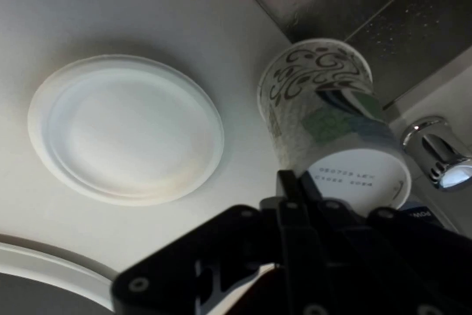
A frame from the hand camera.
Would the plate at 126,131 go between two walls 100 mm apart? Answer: No
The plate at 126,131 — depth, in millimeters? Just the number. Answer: 269
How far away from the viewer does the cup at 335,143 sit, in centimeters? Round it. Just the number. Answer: 16
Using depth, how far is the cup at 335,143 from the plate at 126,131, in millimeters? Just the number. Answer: 180
